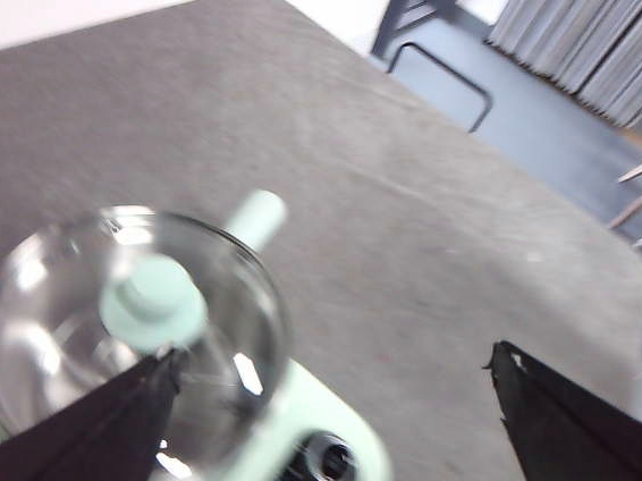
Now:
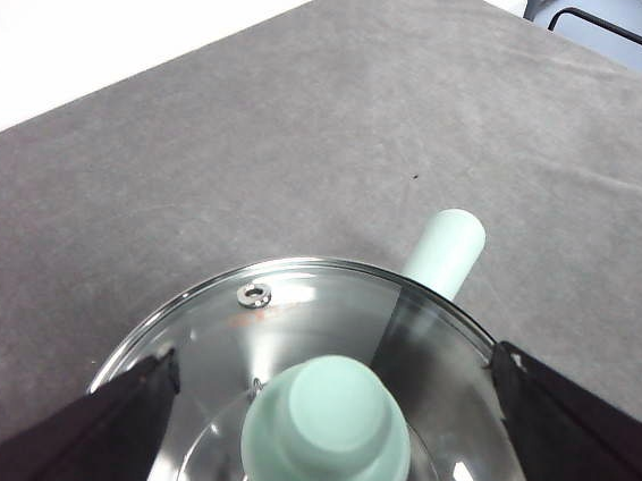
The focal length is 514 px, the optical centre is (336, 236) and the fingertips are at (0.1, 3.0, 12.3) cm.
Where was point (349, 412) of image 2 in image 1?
[167, 285]
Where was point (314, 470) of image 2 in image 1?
[143, 315]
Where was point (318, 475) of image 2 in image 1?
[145, 318]
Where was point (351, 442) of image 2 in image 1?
[166, 301]
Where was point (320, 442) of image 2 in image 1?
[148, 299]
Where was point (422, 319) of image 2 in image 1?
[227, 257]
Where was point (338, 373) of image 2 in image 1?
[164, 267]
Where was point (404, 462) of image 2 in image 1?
[197, 317]
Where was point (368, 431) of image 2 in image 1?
[176, 297]
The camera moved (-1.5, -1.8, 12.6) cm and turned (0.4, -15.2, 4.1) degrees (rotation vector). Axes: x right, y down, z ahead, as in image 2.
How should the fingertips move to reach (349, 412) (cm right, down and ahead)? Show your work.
In image 1: (167, 285)
Lens distortion: small
With the camera's turn undone = (167, 285) rotated by (-0.4, 15.2, -4.1) degrees = (313, 293)
Shift in y = 293 - 412 = -119 px
Pixels from centre = 293 - 236 = 57 px
Depth = (focal length * move down - pixels from centre * move ahead) / shift = (514 * (-1.8) - 57 * 12.6) / (-119) = (-925.2 - 718.2) / (-119) = -1643.4 / (-119) = 13.8 cm
Right of the camera = (x - centre x) * depth / focal length = (349 - 336) * 13.8 / 514 = 0.3 cm
Down from the camera = (y - centre y) * depth / focal length = (412 - 236) * 13.8 / 514 = 4.7 cm
Offset = (right, down, depth) - fingertips = (0.3, 4.7, 13.8) - (0.1, 3.0, 12.3) = (0.2, 1.7, 1.5) cm
Between the fingers? no
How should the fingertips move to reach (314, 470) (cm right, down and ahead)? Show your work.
In image 1: (143, 315)
Lens distortion: small
With the camera's turn undone = (143, 315) rotated by (-0.4, 15.2, -4.1) degrees = (293, 322)
Shift in y = 322 - 470 = -148 px
Pixels from centre = 322 - 236 = 86 px
Depth = (focal length * move down - pixels from centre * move ahead) / shift = (514 * (-1.8) - 86 * 12.6) / (-148) = (-925.2 - 1083.6) / (-148) = -2008.8 / (-148) = 13.6 cm
Right of the camera = (x - centre x) * depth / focal length = (314 - 336) * 13.6 / 514 = -0.6 cm
Down from the camera = (y - centre y) * depth / focal length = (470 - 236) * 13.6 / 514 = 6.2 cm
Offset = (right, down, depth) - fingertips = (-0.6, 6.2, 13.6) - (0.1, 3.0, 12.3) = (-0.7, 3.2, 1.3) cm
Between the fingers? no
